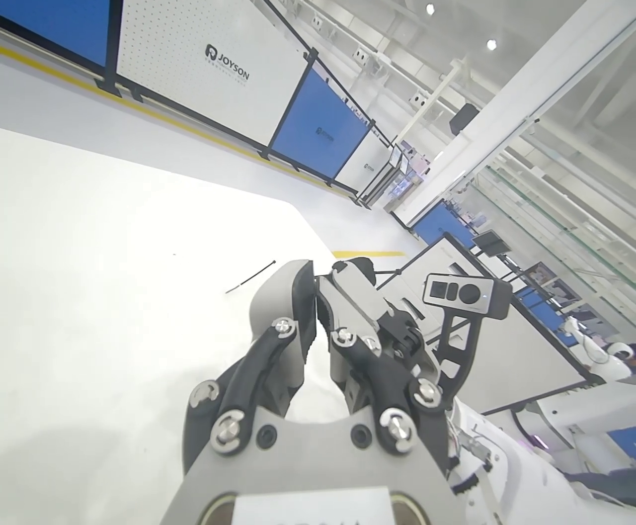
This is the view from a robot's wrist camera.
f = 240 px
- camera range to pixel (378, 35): 4.4 m
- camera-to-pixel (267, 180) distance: 2.0 m
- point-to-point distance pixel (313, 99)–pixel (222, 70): 0.8 m
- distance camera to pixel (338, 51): 4.6 m
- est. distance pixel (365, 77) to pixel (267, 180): 4.4 m
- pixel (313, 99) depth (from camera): 2.1 m
